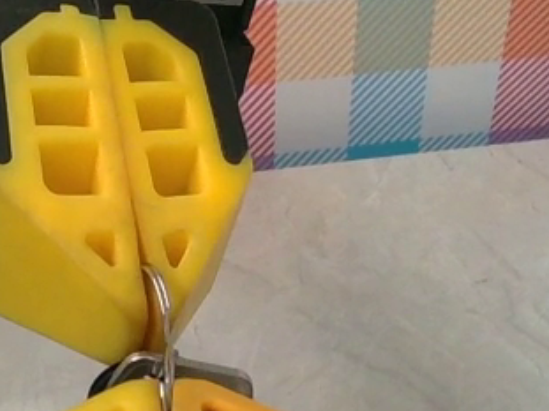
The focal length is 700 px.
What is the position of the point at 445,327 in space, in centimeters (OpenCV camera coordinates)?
(12.1, 8.8, 53.8)

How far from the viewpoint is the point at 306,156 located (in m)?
0.818

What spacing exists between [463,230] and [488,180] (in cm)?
10.3

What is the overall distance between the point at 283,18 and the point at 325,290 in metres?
0.307

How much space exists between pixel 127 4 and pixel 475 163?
0.670 meters

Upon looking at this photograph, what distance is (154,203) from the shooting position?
0.115 meters

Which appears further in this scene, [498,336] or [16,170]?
[498,336]

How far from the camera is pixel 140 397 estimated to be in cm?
8.5

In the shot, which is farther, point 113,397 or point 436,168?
point 436,168

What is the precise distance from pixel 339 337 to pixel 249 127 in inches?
12.73

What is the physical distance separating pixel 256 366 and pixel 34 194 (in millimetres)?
404

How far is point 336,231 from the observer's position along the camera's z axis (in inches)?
25.28

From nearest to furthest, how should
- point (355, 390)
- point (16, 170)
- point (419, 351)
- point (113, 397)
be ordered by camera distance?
point (113, 397), point (16, 170), point (355, 390), point (419, 351)

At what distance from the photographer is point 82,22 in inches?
5.00

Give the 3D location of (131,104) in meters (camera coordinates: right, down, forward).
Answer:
(-0.026, -0.018, 0.122)

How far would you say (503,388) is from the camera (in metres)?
0.487

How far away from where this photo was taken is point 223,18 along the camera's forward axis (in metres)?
0.180

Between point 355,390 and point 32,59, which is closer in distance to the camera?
point 32,59

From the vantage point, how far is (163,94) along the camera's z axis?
0.416 ft

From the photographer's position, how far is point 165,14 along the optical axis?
13.8cm

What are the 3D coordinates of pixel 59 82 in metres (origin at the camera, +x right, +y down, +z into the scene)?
(-0.038, -0.022, 0.118)

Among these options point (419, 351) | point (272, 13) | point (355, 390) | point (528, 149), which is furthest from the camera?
point (528, 149)
